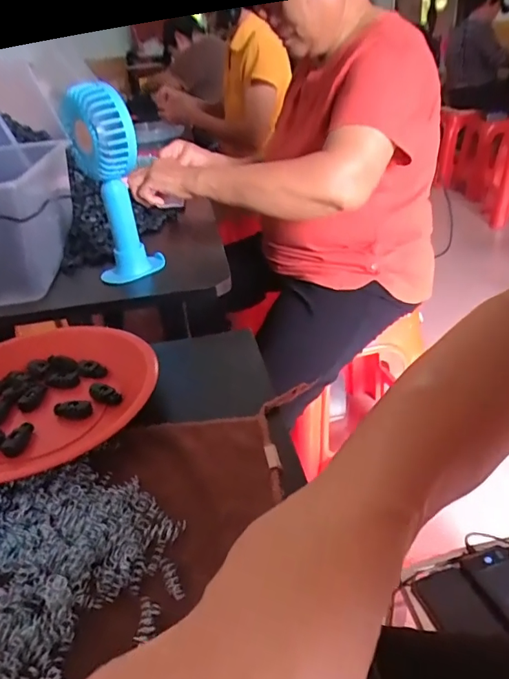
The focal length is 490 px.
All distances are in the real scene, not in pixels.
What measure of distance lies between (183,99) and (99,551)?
149.1cm

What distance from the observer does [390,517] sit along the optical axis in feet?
0.579

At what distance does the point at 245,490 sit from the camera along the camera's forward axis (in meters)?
0.303

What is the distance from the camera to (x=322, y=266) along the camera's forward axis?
95.9 cm

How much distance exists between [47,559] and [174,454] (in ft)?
0.323

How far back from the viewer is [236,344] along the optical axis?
1.543 ft

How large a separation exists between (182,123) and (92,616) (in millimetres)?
1506

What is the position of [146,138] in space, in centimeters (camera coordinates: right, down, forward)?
(-34.5, -64.4, 157.4)

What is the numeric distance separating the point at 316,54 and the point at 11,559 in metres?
1.019

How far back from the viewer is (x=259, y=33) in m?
1.290

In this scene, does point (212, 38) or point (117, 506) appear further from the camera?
point (212, 38)

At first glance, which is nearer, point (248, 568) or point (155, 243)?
point (248, 568)

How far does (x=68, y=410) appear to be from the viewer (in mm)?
376

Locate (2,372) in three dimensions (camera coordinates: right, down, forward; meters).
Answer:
(-0.221, 0.029, 0.430)

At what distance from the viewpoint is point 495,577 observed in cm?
66.5

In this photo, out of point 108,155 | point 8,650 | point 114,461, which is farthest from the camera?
point 108,155

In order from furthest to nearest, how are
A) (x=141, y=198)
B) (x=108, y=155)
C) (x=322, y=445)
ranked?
(x=322, y=445), (x=141, y=198), (x=108, y=155)

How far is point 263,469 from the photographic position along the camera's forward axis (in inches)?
12.51

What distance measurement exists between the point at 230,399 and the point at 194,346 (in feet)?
0.201

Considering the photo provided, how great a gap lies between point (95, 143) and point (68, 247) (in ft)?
0.679

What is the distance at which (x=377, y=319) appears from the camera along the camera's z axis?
0.981 m

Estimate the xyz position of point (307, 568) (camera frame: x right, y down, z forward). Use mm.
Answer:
(18, 79, 169)
